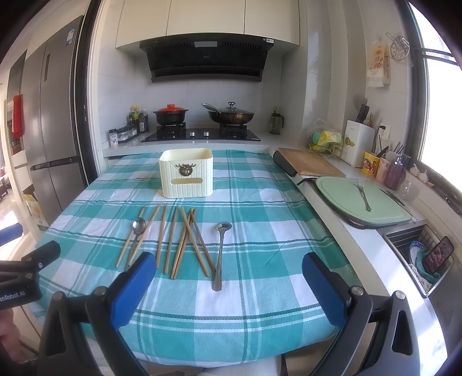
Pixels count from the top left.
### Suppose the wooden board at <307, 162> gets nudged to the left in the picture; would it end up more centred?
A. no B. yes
B

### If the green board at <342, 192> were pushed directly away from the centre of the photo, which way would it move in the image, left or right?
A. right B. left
A

